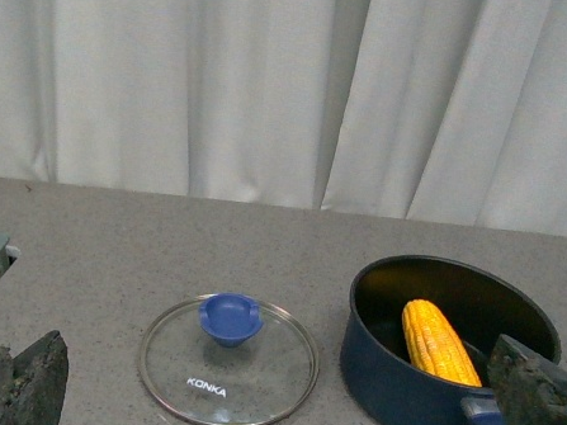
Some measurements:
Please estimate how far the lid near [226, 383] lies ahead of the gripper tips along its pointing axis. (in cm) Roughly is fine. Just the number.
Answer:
26
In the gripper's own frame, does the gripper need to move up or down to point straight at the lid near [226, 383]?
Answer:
down
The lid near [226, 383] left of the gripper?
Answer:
yes
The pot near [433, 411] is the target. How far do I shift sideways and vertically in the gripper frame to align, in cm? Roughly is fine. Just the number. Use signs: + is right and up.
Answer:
(15, -22)
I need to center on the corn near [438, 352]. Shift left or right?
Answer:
right
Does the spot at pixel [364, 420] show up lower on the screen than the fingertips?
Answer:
yes
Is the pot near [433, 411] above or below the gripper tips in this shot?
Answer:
below
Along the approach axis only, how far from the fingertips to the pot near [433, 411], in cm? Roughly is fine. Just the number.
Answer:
19
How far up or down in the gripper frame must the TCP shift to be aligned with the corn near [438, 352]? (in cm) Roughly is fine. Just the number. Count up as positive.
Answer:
-21
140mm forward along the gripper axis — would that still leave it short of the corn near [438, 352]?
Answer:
yes
